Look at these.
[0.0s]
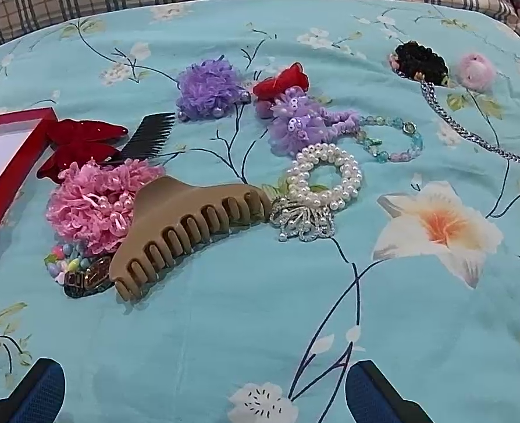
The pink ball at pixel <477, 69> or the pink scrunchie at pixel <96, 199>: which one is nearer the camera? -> pink scrunchie
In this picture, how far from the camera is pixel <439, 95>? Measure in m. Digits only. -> 0.336
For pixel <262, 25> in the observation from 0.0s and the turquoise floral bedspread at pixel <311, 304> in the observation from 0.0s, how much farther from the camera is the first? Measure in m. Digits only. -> 0.247
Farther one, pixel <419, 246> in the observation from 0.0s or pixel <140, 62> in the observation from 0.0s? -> pixel <140, 62> in the observation from 0.0s
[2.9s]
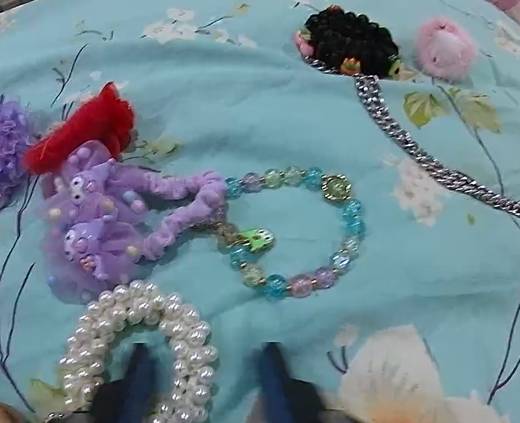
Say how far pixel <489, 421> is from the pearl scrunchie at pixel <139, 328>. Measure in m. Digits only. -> 0.134
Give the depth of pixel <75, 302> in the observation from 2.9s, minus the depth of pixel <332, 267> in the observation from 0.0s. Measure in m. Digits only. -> -0.082
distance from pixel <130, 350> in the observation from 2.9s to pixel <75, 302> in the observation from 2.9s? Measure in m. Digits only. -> 0.036
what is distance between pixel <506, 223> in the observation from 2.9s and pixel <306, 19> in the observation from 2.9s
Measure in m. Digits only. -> 0.193
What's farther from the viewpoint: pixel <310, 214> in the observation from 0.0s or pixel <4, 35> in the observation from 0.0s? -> pixel <4, 35> in the observation from 0.0s
